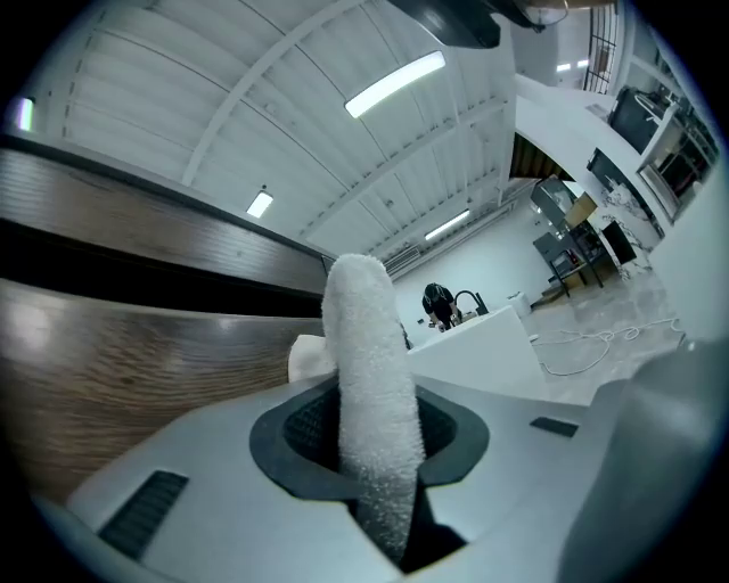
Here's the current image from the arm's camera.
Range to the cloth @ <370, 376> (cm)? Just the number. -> 7
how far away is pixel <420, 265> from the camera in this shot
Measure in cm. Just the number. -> 517
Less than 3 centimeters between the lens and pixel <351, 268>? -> No
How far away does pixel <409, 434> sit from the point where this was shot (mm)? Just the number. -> 67
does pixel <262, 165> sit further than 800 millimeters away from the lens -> Yes
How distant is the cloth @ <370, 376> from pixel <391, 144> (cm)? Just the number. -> 299
